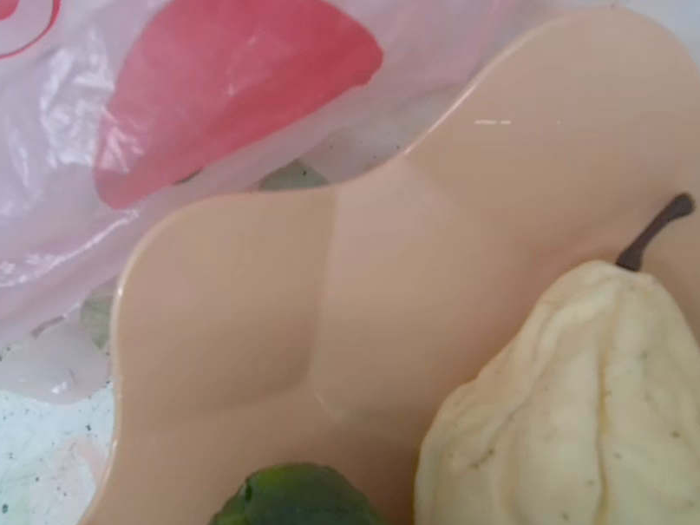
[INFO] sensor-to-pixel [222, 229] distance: 119 mm
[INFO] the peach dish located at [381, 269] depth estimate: 139 mm
